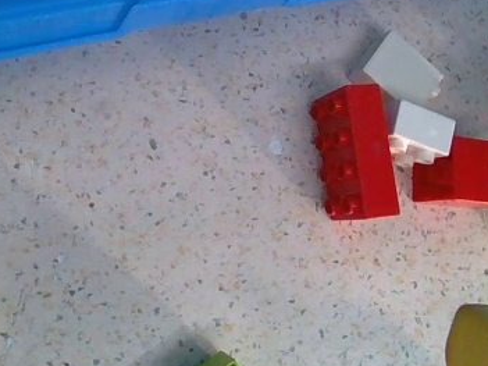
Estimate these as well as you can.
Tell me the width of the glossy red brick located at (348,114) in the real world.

3.3 centimeters

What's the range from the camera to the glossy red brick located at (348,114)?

25.6 centimeters

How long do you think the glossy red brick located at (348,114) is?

6.2 centimeters

